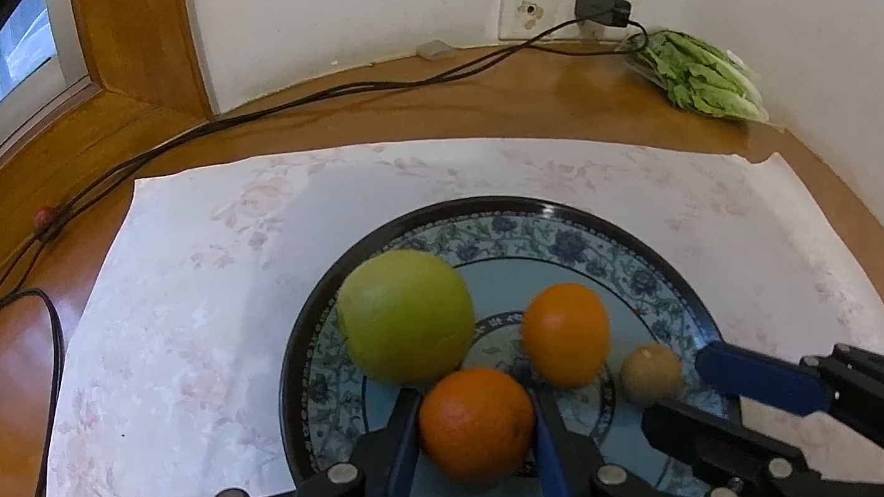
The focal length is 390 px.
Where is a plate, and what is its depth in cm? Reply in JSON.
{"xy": [611, 232], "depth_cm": 17.3}
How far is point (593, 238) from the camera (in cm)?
17.5
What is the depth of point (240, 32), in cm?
22.1
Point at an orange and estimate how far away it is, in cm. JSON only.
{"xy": [477, 423], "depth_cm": 9.8}
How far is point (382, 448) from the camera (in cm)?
8.9
